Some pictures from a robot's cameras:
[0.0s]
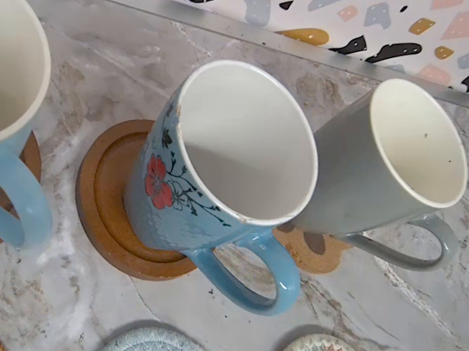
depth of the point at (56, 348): 9.2in
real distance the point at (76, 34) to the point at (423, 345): 14.8in
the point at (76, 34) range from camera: 12.5in
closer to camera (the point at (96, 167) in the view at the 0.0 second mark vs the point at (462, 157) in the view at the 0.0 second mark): the point at (96, 167) in the view at the 0.0 second mark
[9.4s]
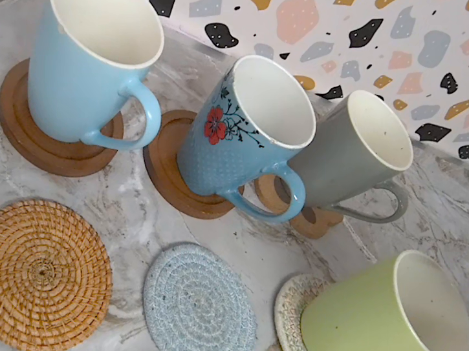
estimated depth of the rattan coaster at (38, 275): 11.1in
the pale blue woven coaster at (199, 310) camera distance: 13.8in
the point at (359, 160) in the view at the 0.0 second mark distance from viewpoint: 11.3in
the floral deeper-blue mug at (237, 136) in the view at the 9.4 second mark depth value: 13.3in
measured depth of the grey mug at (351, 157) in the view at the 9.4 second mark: 16.7in
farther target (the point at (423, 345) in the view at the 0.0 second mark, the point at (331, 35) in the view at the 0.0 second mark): the point at (331, 35) in the view at the 0.0 second mark
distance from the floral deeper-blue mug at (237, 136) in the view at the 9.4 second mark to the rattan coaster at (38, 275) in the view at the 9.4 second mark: 6.9in
